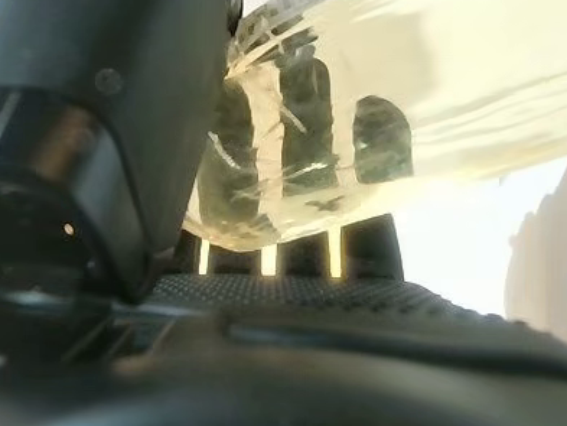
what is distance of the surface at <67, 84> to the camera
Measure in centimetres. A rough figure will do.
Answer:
That's 4 centimetres.
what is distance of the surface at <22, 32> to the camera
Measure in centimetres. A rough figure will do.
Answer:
That's 5 centimetres.
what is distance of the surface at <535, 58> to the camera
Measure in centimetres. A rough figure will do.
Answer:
That's 8 centimetres.
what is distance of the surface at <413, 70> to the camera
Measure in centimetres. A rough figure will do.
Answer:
That's 9 centimetres.
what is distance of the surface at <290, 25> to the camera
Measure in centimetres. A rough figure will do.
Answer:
That's 8 centimetres.
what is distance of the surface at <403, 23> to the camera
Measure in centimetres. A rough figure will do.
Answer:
That's 8 centimetres.
